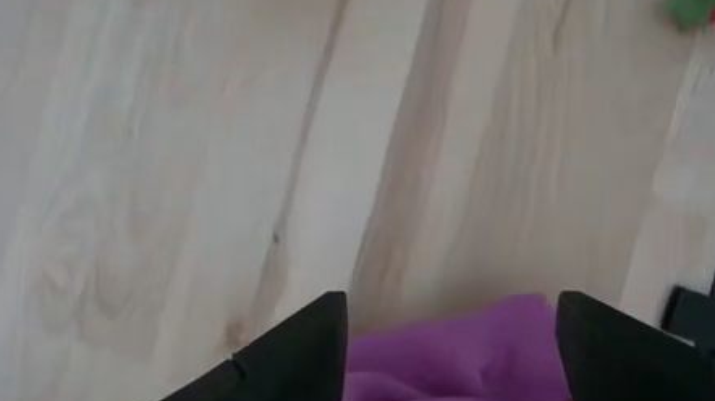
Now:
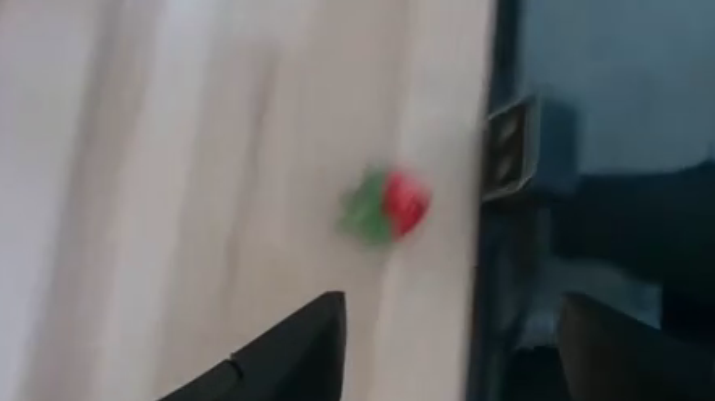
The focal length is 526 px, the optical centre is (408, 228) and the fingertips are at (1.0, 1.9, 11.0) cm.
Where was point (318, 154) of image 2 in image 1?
out of view
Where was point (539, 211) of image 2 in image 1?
out of view
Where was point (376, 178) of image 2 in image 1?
out of view
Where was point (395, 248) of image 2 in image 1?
[708, 32]
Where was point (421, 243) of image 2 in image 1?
out of view
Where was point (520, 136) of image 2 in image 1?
out of view
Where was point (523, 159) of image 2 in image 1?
out of view
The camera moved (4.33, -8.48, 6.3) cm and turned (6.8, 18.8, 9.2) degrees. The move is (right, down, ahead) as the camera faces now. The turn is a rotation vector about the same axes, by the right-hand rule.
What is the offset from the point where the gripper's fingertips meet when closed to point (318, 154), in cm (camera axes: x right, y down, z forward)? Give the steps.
Same point in image 1: out of view, so can't triangulate
Depth ≈ 24.5 cm
Right of the camera = (x - centre x) · depth / focal length = (318 - 408) · 24.5 / 526 = -4.2 cm
Down from the camera = (y - centre y) · depth / focal length = (154 - 228) · 24.5 / 526 = -3.4 cm
From the fingertips = (right, down, depth) - fingertips = (-4.2, -3.4, 24.5) - (1.0, 1.9, 11.0) = (-5.2, -5.3, 13.5) cm
Between the fingers? no
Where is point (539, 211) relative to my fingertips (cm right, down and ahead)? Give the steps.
Same point in image 1: out of view, so can't triangulate
Depth ≈ 24.1 cm
Right of the camera = (x - centre x) · depth / focal length = (539 - 408) · 24.1 / 526 = 6.0 cm
Down from the camera = (y - centre y) · depth / focal length = (211 - 228) · 24.1 / 526 = -0.8 cm
From the fingertips = (right, down, depth) - fingertips = (6.0, -0.8, 24.1) - (1.0, 1.9, 11.0) = (5.0, -2.7, 13.1) cm
Between the fingers? no
